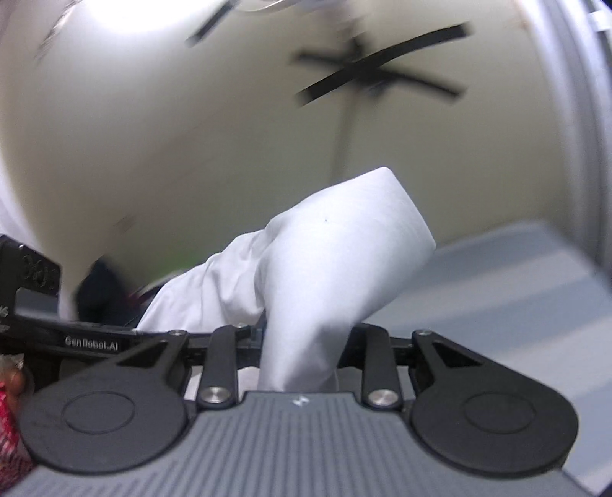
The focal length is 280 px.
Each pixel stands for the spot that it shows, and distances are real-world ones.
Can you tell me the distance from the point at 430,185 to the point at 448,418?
466mm

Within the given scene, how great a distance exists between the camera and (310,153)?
18.39 inches

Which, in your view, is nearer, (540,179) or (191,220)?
(540,179)

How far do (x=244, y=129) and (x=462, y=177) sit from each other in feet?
1.284

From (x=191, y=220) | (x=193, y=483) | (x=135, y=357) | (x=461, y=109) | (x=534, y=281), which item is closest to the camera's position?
(x=193, y=483)

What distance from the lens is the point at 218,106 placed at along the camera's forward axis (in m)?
0.434

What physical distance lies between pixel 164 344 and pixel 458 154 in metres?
0.493

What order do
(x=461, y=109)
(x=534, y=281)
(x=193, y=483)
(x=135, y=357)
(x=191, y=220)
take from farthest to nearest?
(x=191, y=220), (x=461, y=109), (x=534, y=281), (x=135, y=357), (x=193, y=483)

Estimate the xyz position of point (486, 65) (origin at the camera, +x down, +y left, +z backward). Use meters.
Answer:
(-0.331, -0.299, -0.326)

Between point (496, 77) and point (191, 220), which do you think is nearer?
point (496, 77)

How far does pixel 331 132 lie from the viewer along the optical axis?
445 mm

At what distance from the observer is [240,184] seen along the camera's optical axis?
0.504 m

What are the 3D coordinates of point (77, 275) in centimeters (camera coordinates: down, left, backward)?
(4.9, 74.7, -68.0)

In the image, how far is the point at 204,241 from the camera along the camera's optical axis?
0.566 meters

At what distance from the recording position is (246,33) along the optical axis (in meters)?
0.361

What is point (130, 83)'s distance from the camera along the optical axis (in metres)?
0.404

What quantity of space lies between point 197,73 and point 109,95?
224 millimetres

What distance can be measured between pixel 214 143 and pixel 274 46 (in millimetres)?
207

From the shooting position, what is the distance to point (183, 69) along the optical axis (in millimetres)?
397

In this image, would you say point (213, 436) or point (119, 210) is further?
point (119, 210)

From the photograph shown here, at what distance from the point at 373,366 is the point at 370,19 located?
48.3 centimetres

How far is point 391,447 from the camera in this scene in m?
0.043

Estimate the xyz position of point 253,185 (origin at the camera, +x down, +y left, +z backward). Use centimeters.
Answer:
(-13.7, 10.4, -50.3)
